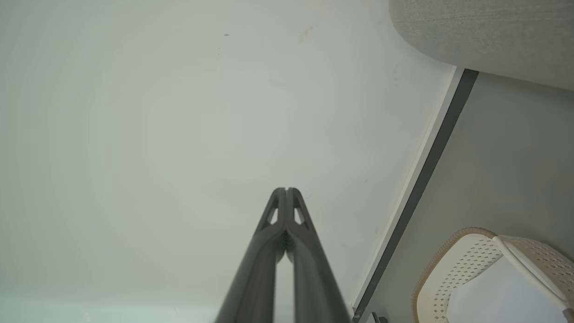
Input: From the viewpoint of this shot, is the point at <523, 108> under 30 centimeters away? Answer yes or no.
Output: No.
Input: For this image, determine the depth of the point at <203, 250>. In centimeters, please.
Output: About 76.1 centimeters.
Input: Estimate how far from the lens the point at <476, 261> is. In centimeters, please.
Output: About 42.6 centimeters.
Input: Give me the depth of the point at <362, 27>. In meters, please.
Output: About 0.492 meters.
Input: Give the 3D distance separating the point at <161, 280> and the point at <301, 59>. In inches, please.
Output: About 35.8 inches.
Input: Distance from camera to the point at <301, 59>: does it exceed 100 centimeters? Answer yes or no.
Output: No.
